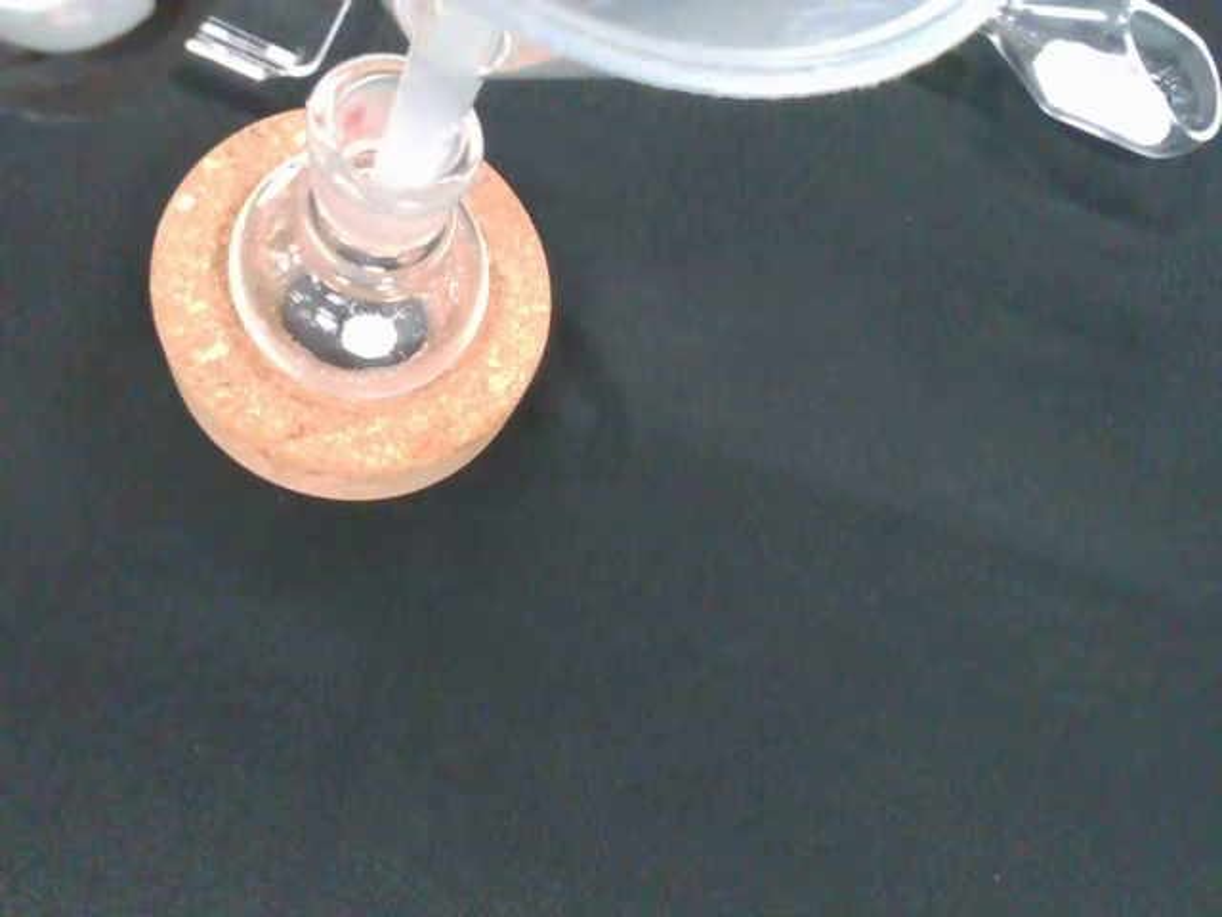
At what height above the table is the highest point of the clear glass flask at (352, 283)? 9.1 cm.
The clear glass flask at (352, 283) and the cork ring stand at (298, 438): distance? 3.3 cm.
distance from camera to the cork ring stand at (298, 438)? 22.4 cm.
